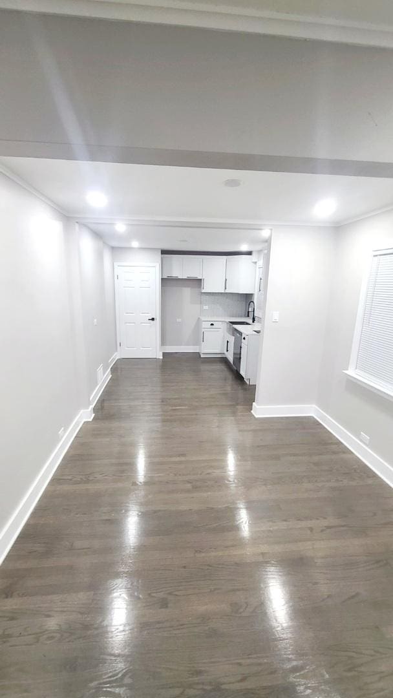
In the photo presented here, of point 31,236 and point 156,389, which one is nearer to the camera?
point 31,236

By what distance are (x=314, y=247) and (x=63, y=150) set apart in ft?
9.51

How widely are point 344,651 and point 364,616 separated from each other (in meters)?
0.22

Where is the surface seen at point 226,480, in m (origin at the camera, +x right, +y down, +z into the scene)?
(0.26, 1.15, 2.36)

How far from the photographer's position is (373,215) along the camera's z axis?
253 centimetres

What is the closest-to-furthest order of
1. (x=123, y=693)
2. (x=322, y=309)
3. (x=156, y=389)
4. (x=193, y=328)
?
(x=123, y=693) → (x=322, y=309) → (x=156, y=389) → (x=193, y=328)

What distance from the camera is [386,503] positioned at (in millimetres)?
2146

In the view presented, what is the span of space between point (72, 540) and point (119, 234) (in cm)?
360

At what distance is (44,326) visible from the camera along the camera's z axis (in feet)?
7.55

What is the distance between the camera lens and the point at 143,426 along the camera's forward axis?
128 inches

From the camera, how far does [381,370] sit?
8.27 ft

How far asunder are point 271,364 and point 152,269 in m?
3.38

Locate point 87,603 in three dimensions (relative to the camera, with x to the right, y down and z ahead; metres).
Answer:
(-0.57, 1.33, 1.41)

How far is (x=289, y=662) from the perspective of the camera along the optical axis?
121 centimetres

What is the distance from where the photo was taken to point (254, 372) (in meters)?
4.70

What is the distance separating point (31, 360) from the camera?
206cm

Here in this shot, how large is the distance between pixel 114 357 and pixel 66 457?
3208mm

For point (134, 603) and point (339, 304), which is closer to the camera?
point (134, 603)

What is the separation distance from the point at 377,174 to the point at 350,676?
7.05 ft

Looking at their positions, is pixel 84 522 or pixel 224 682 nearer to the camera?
pixel 224 682

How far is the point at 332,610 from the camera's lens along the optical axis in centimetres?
141

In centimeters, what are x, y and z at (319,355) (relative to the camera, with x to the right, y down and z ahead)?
(158, 8, 345)

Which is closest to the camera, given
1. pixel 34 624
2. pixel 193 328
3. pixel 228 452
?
pixel 34 624
